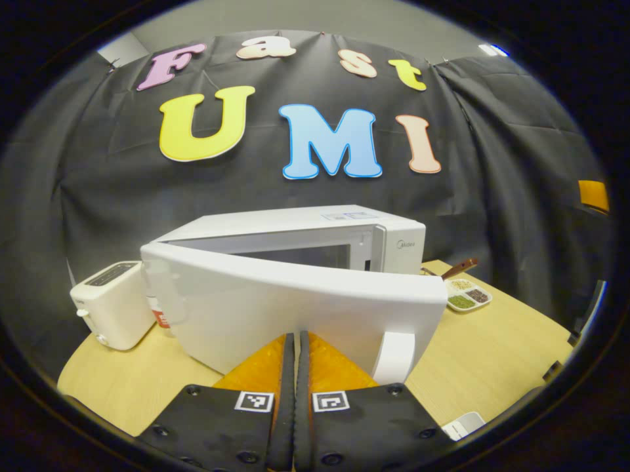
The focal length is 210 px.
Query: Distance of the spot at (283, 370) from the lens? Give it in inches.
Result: 3.5
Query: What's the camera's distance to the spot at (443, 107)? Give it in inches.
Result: 30.1
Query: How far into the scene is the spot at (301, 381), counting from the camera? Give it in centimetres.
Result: 7.8
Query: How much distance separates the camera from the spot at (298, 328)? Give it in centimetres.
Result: 14.6
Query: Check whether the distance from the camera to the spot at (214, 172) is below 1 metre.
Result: yes
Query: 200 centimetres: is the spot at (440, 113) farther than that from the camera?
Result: no
